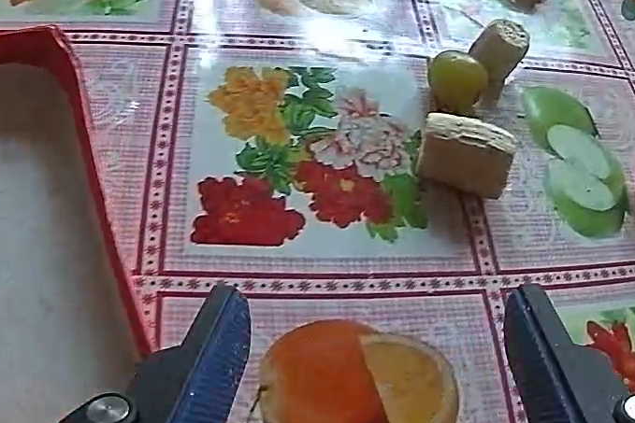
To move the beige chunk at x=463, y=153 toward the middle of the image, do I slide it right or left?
left
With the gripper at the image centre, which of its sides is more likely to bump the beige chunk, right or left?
right
